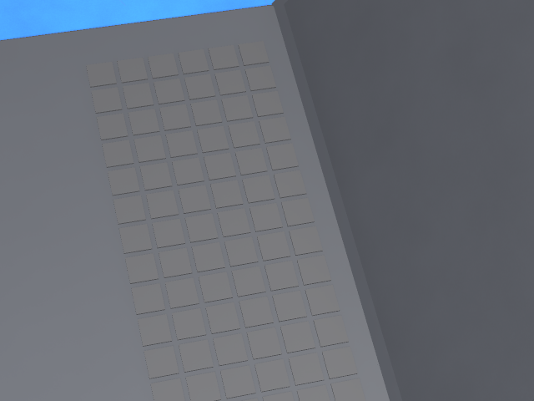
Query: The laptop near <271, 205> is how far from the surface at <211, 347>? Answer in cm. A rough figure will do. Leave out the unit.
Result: 10
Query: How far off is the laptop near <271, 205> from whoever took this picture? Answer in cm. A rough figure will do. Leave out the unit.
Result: 74
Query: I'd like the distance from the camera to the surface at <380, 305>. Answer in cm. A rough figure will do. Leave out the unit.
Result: 70
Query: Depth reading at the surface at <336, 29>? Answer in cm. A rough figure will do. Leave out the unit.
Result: 75
